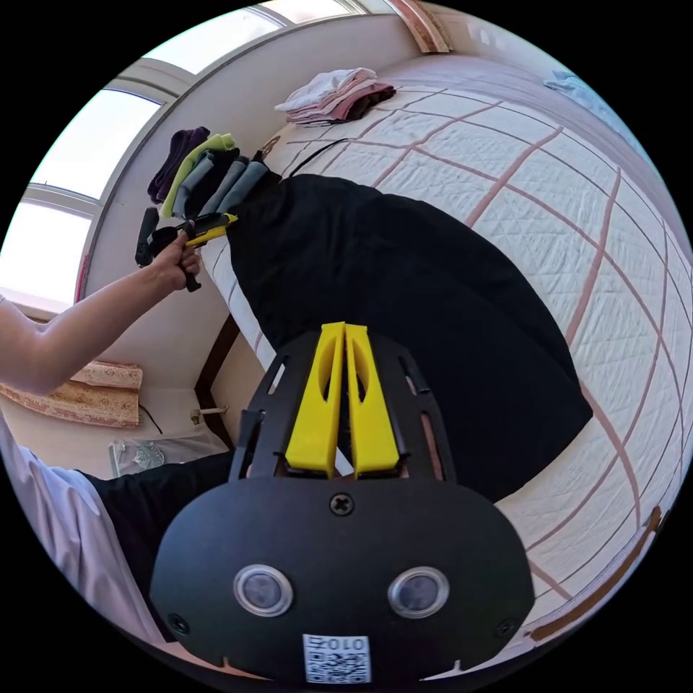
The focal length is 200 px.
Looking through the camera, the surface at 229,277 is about 42.3cm away.
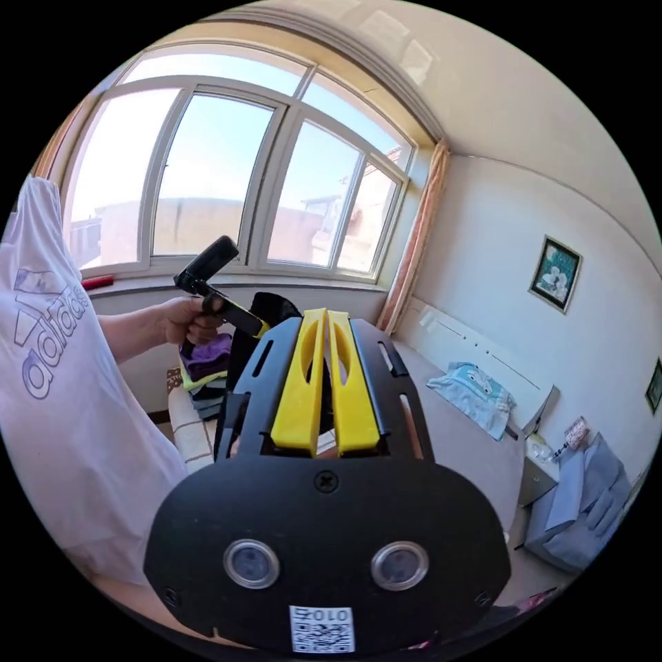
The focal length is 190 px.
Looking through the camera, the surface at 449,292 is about 175.2cm away.
